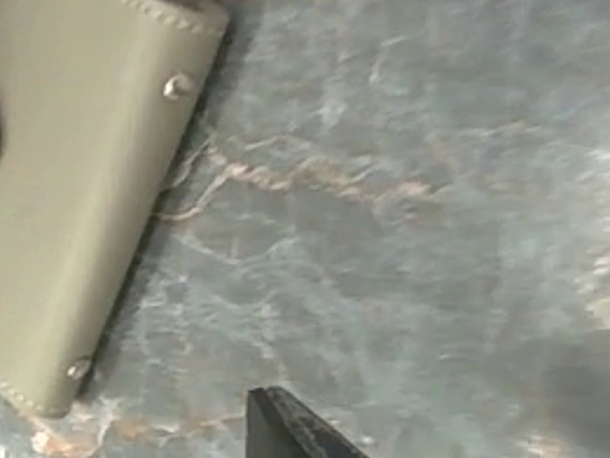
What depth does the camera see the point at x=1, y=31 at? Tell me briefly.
The point at x=1, y=31 sits 240 millimeters from the camera.
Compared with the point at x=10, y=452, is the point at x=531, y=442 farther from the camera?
No
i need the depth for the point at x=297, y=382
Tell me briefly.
The point at x=297, y=382 lies at roughly 209 millimeters from the camera.
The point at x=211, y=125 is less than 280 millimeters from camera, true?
Yes
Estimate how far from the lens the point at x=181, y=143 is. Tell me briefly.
In camera coordinates, the point at x=181, y=143 has a depth of 229 millimeters.
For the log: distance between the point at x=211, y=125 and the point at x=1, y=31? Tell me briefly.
The real-world distance between the point at x=211, y=125 and the point at x=1, y=31 is approximately 61 millimeters.
